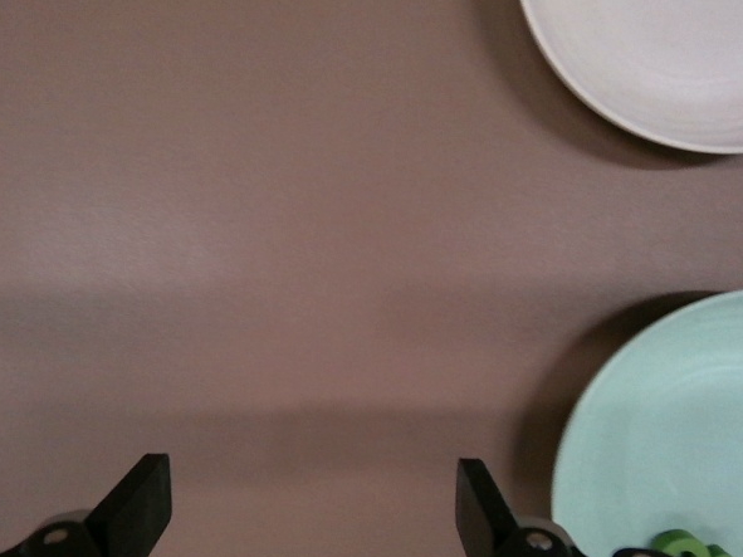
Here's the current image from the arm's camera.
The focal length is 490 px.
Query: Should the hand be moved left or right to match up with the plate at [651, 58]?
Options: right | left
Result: right
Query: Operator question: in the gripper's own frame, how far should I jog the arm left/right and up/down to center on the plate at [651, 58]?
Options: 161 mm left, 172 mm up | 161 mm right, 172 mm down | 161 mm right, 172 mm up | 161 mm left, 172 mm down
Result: 161 mm right, 172 mm up
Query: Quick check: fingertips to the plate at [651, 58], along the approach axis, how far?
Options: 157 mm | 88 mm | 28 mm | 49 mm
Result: 88 mm
